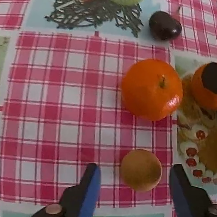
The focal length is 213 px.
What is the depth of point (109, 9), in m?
0.17
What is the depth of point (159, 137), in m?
0.16
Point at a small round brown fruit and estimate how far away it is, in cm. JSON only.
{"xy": [141, 170], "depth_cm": 12.5}
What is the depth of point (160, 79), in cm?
12.6
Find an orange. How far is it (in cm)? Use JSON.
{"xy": [151, 89], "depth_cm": 12.5}
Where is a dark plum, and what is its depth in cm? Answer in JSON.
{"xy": [165, 26], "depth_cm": 15.7}
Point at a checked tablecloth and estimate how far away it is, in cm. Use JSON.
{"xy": [46, 94], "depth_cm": 13.8}
